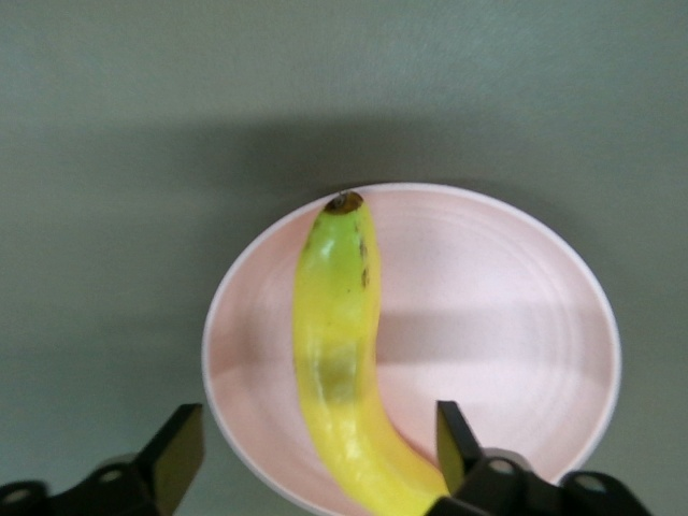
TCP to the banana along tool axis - 4.1 cm.
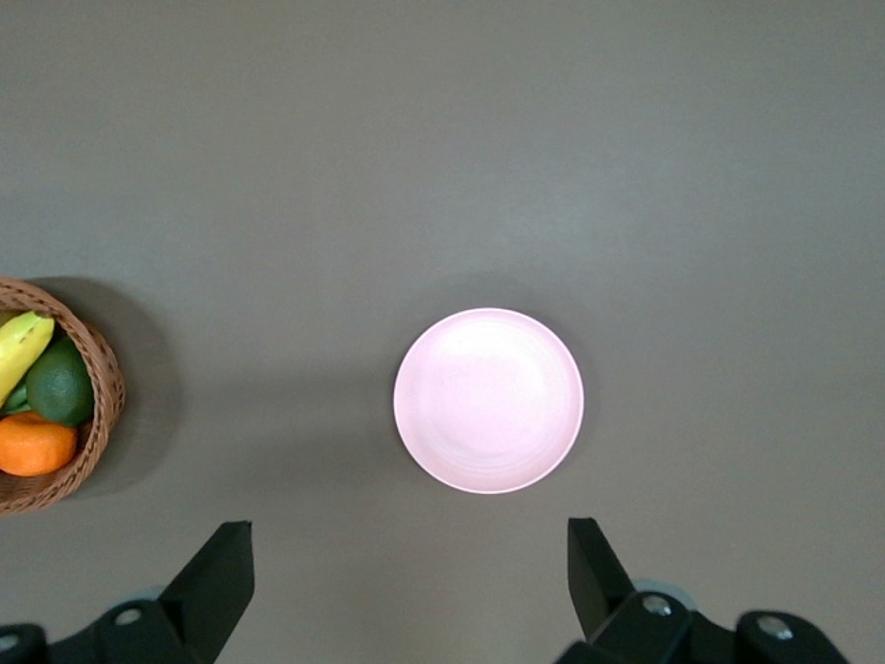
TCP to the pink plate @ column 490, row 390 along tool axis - 41.0 cm.
